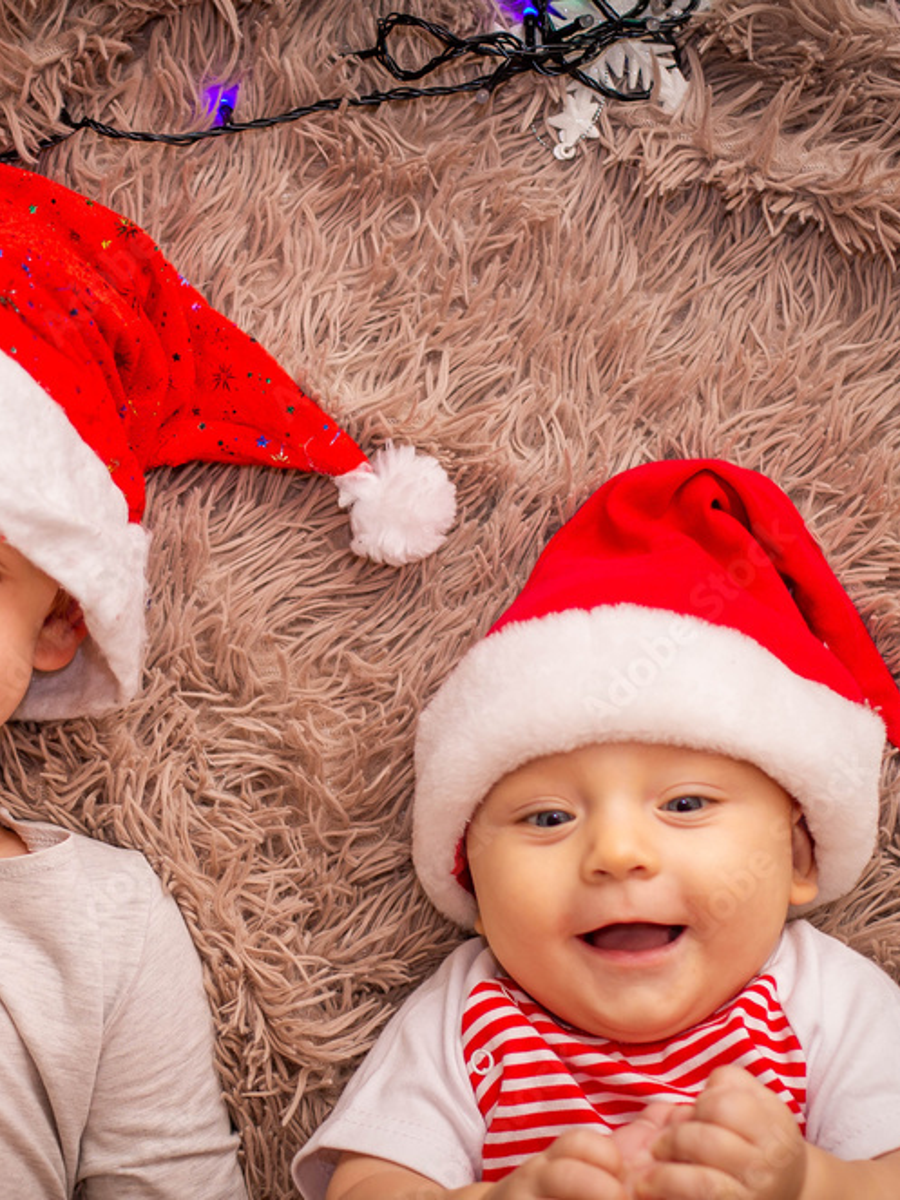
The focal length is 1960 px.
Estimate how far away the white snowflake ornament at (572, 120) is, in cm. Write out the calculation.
Opposite edges: (572, 81), (572, 158)
Actual size ~ 2.9 cm
Apparent size = 158 - 81 = 77 px
Depth = focal length * actual size / apparent size = 1960 * 2.9 / 77 = 73.8 cm
